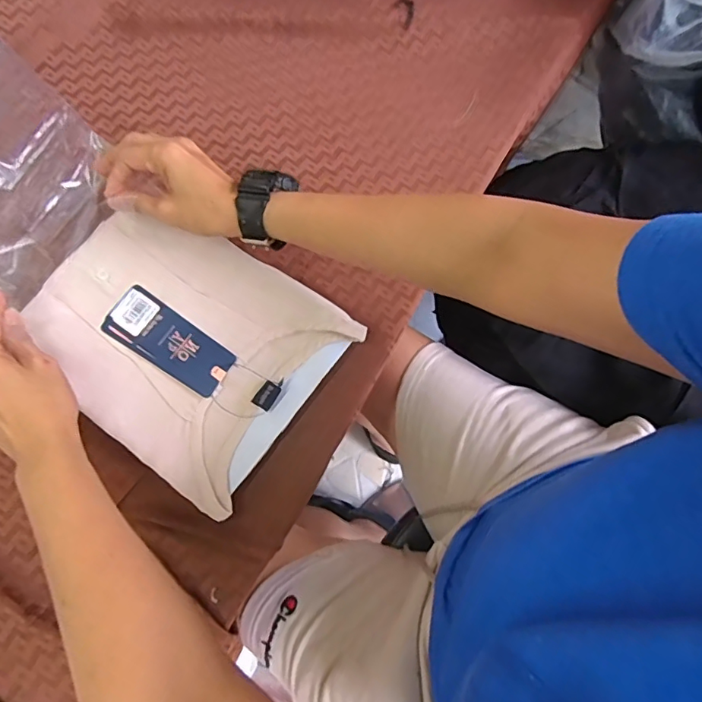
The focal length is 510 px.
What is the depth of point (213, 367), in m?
0.452
